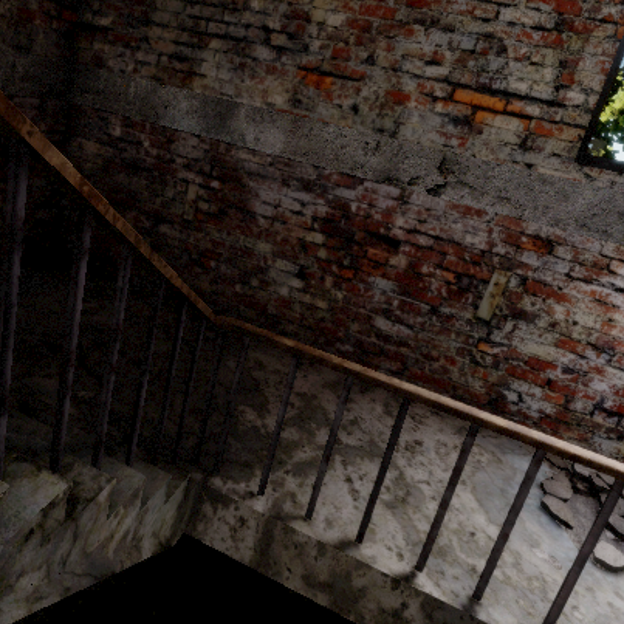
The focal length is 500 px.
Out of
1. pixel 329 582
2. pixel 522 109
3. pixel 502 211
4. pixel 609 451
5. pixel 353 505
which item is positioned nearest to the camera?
pixel 329 582

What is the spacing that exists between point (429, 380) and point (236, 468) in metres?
1.66

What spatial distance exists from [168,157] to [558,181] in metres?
2.70

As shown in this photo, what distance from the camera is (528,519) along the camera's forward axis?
2884 millimetres

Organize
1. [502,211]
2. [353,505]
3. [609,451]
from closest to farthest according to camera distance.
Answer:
[353,505] < [502,211] < [609,451]

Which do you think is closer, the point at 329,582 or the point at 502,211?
the point at 329,582

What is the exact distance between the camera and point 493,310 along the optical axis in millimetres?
3416

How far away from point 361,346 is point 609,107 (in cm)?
2028

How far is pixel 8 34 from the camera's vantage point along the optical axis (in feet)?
9.82

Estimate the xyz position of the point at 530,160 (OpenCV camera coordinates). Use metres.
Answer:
(1.32, -0.94, 3.06)

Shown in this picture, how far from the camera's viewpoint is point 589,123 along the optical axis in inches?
119

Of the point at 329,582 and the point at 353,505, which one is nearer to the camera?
the point at 329,582

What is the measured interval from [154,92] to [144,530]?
302 cm

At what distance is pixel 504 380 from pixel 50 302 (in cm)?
326

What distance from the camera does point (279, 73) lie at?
10.6ft

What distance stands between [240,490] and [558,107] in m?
2.76

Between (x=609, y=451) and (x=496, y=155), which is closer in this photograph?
(x=496, y=155)

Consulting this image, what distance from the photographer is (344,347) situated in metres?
3.78

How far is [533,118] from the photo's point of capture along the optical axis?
2975 millimetres

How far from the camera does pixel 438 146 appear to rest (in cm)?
316

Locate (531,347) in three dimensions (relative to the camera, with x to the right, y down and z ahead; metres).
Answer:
(1.41, 0.20, 3.43)

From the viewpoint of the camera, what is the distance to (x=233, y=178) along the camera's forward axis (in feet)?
11.7

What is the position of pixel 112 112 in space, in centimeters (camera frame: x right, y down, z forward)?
(-160, -160, 366)
